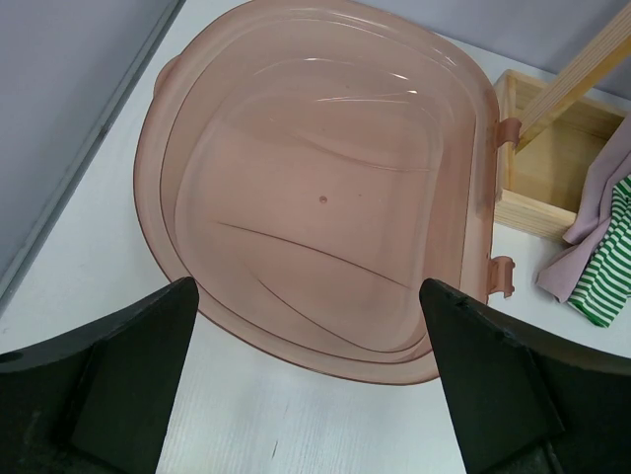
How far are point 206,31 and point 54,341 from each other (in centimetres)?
39.4

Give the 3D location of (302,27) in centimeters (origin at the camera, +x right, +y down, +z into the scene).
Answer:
(-1.8, -26.1, 46.7)

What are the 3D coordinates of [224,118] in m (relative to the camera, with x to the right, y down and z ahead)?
(-0.117, -0.154, 0.485)

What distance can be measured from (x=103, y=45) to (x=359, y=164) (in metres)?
0.347

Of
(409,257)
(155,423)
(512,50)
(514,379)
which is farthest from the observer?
(512,50)

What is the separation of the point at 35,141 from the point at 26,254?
0.386 feet

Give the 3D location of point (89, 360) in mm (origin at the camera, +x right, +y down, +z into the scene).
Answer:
(-47, 25, 78)

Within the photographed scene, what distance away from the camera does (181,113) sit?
0.374 meters

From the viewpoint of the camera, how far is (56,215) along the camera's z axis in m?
0.410

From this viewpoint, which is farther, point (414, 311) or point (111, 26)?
point (111, 26)

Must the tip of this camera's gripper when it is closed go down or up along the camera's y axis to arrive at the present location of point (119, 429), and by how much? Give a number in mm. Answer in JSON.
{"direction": "down", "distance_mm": 26}

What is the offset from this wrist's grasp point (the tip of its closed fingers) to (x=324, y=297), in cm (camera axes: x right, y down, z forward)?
(1.1, 4.4, 27.7)

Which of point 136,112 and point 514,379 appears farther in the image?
point 136,112

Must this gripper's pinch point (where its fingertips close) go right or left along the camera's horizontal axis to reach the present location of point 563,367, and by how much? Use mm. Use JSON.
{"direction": "right", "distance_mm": 46}

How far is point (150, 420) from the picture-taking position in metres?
0.107

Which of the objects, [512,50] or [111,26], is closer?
[111,26]

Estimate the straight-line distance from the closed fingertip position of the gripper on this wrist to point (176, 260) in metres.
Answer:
0.195

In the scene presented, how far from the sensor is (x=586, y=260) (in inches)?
18.26

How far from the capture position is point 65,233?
0.401m

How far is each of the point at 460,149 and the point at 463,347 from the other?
394 millimetres

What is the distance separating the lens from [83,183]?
427 millimetres

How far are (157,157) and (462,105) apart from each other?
1.200ft

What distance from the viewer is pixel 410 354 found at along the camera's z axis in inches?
13.43

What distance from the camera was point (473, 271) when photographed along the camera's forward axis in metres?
0.363

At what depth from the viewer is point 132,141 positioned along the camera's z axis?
459 millimetres

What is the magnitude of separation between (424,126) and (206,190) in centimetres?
30.6

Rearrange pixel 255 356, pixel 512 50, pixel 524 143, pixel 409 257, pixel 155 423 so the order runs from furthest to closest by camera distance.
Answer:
pixel 512 50 → pixel 524 143 → pixel 409 257 → pixel 255 356 → pixel 155 423
